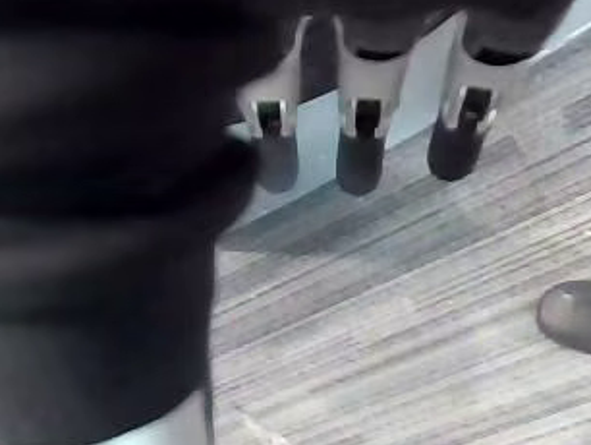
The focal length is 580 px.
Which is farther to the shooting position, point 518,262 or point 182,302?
point 518,262

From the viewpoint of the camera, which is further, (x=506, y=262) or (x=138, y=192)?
(x=506, y=262)

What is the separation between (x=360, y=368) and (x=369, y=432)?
69 mm

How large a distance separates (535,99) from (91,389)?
619 millimetres

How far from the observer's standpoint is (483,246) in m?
0.59

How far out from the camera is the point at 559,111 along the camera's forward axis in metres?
0.58

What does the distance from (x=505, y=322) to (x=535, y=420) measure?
9.9 cm

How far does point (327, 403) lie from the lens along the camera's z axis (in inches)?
24.96

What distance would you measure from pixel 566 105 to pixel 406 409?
13.87 inches

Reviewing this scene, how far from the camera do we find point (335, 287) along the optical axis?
65.8 cm

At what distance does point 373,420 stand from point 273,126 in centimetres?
52.2

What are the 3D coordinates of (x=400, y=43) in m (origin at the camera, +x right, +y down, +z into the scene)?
(0.025, -0.042, 0.140)

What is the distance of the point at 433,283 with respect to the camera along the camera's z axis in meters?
0.61

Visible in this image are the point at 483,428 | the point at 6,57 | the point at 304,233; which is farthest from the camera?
the point at 304,233

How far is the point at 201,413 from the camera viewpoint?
69 mm

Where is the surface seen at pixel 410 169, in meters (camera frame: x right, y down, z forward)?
(0.127, -0.059, 0.644)

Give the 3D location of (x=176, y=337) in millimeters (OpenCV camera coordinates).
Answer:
(-12, 12, 60)

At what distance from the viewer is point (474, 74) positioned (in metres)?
0.14

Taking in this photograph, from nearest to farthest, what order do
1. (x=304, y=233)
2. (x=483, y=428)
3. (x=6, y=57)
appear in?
(x=6, y=57) → (x=483, y=428) → (x=304, y=233)

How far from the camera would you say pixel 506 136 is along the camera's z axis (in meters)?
0.60

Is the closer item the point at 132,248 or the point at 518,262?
the point at 132,248

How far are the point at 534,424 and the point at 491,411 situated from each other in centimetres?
4.2

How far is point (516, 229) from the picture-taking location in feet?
1.90
